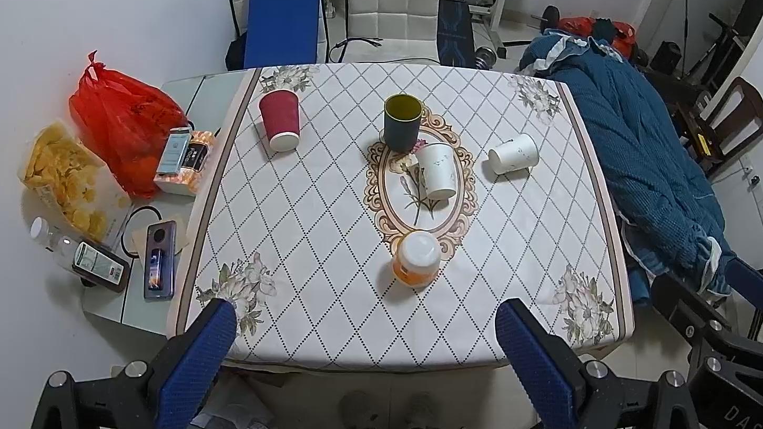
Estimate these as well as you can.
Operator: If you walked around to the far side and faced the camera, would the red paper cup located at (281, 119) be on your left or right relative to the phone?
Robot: left
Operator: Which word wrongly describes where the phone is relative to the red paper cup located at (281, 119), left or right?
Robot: right
